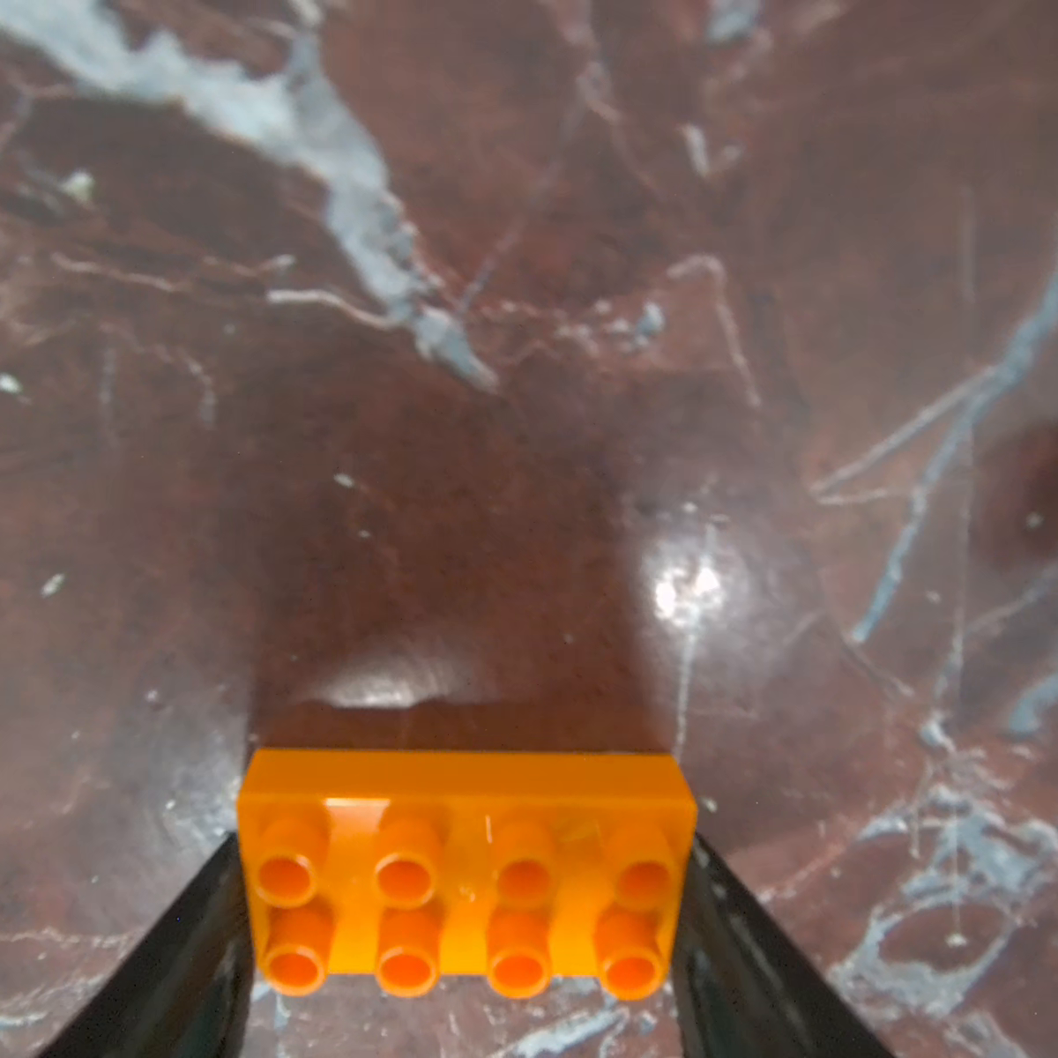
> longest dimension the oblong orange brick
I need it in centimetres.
6.2
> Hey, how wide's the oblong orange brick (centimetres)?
3.2
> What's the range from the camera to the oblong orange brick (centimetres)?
8.6
